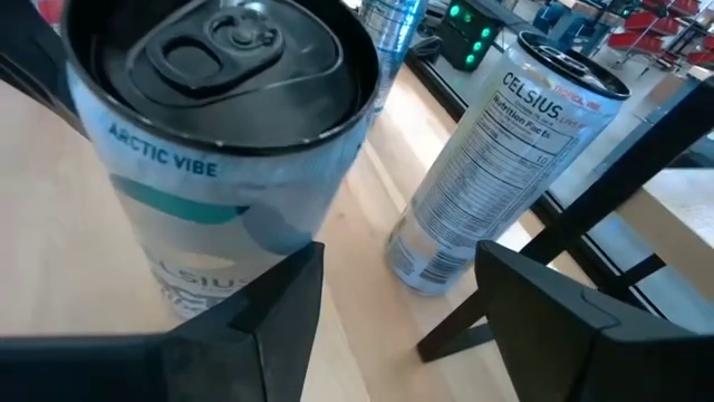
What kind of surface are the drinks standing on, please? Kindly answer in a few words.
A light wood-coloured surface.
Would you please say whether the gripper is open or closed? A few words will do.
The gripper is open.
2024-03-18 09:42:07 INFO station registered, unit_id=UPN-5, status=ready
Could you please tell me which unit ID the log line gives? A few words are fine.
The unit ID is UPN-5.
Guess how far the point at (219, 252) is from the lens. (in cm)
9
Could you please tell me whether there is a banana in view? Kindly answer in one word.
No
